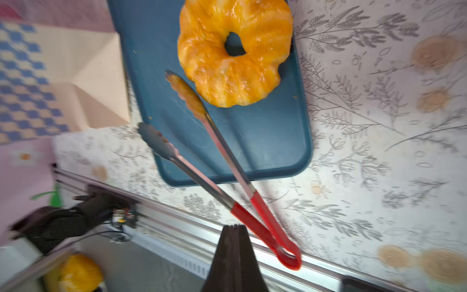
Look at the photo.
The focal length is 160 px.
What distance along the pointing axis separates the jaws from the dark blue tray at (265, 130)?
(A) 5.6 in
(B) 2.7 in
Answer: A
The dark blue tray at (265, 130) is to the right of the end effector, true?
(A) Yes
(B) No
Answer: A
